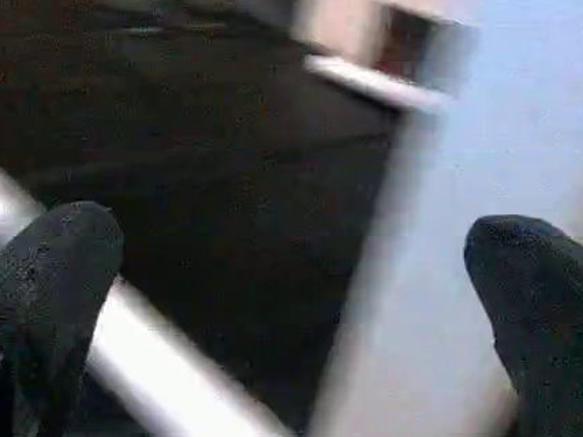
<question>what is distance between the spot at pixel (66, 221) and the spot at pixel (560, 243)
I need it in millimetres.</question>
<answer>78</answer>
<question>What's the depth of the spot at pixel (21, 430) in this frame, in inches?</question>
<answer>2.7</answer>
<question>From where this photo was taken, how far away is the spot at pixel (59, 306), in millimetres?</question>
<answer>77</answer>
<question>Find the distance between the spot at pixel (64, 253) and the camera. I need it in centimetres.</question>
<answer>8.0</answer>
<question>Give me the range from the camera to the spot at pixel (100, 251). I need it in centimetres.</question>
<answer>9.1</answer>
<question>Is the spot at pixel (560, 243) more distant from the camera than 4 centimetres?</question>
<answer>Yep</answer>
